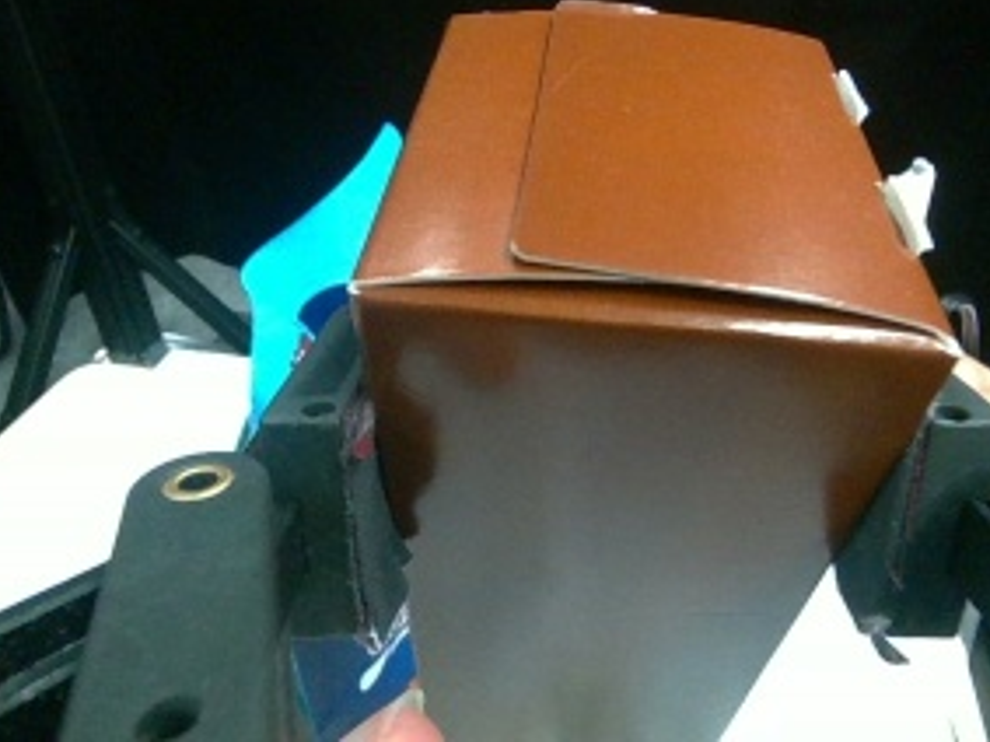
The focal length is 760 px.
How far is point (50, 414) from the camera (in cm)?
53.4
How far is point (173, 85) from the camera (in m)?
1.401
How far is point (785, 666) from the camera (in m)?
0.378
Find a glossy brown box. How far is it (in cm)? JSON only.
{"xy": [659, 348], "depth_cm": 6.9}
